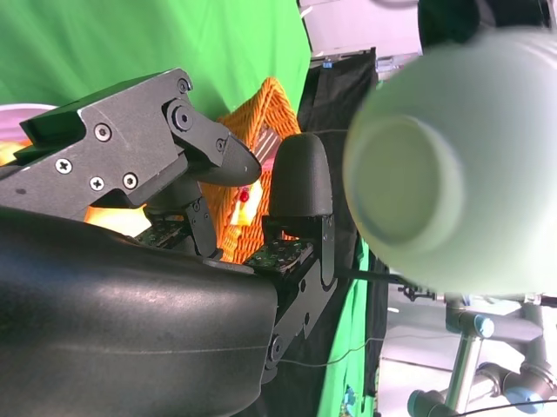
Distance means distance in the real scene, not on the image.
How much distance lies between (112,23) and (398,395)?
1857 millimetres

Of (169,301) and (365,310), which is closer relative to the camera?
(169,301)

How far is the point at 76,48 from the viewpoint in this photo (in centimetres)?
25.9

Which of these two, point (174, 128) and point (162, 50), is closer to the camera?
point (174, 128)

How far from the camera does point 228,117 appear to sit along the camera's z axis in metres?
0.42

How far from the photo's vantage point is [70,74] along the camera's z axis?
254mm

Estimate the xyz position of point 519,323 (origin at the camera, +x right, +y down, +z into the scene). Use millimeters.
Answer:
(997, 491, 1412)

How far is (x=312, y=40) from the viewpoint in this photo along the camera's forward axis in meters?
2.67

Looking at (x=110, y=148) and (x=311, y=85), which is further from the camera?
(x=311, y=85)

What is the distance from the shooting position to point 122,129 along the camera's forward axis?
9.5 cm

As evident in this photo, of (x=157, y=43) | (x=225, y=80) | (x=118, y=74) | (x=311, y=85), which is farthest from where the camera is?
(x=311, y=85)

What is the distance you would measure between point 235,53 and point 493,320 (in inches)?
61.37

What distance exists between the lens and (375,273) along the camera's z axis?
33.66 inches

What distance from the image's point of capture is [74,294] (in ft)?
0.20

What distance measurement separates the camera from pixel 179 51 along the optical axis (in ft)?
1.22

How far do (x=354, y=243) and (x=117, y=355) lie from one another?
2.997 ft

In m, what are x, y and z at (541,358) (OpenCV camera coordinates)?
(1.029, 0.601, 1.331)

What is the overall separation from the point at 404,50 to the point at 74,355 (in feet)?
9.72

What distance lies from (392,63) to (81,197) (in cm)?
133.8

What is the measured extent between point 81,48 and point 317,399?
2.619 feet

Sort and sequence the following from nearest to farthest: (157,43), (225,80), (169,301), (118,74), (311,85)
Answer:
(169,301) < (118,74) < (157,43) < (225,80) < (311,85)

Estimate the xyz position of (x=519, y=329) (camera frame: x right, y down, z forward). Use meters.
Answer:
(0.990, 0.512, 1.401)

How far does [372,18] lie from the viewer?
7.889ft
